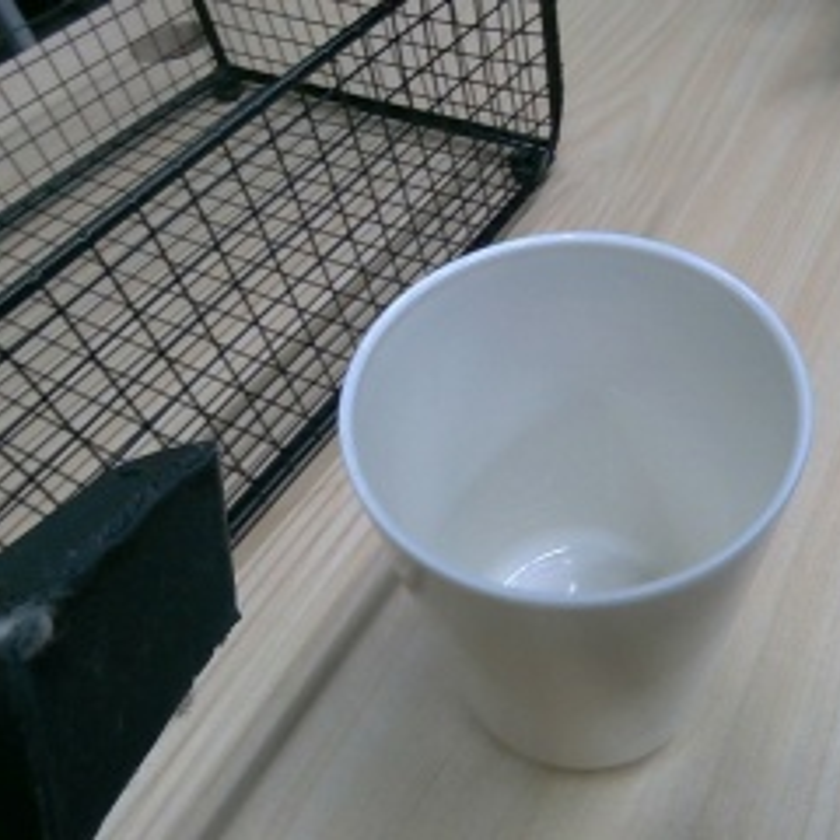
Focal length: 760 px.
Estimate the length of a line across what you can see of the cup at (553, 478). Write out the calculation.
True span ≈ 6.7 cm
Edge pixels: (347, 378), (747, 573)
Span in the image = √((747 − 347)² + (573 − 378)²) = 445 px
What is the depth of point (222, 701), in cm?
19.4
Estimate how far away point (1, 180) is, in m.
0.36
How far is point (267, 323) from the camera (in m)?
0.28
